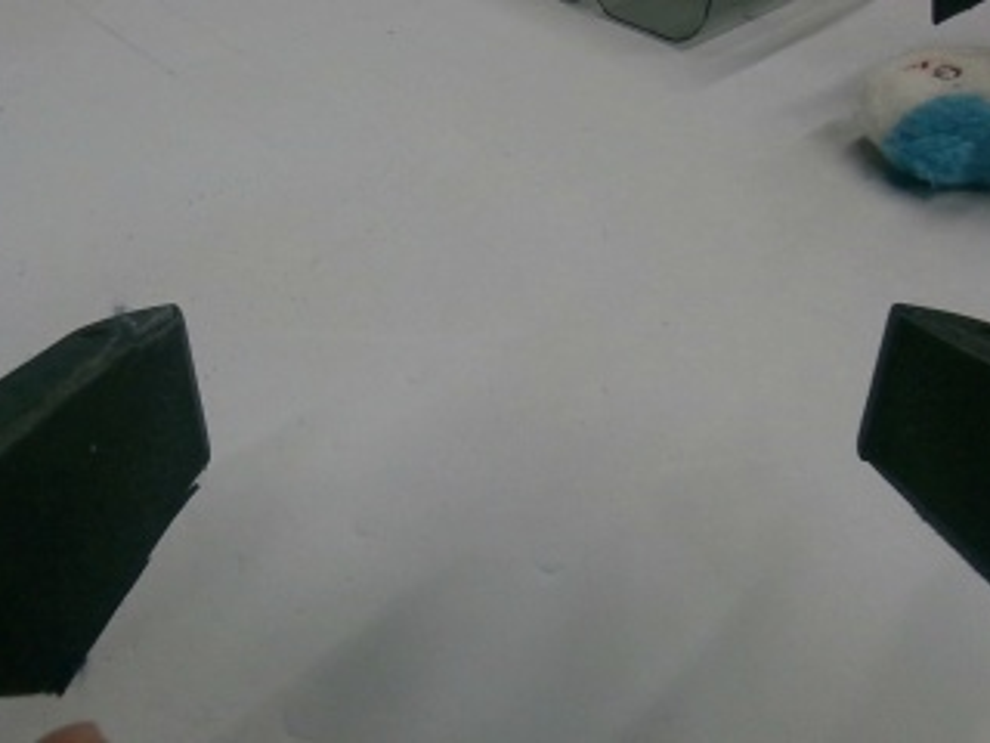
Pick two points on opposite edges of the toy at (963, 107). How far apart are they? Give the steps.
Physical span ≈ 4.6 cm
Endpoints: (963, 47), (963, 187)
Span in pixels = 187 - 47 = 140 px
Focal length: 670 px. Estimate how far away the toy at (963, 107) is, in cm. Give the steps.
Distance = focal length * physical span / span in pixels = 670 * 4.6 / 140 = 22.0 cm
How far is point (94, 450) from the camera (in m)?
0.07
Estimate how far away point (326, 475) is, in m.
0.14
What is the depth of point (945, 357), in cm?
7.4
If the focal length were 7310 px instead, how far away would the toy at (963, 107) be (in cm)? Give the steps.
Distance = focal length * physical span / span in pixels = 7310 * 4.6 / 140 = 240.2 cm
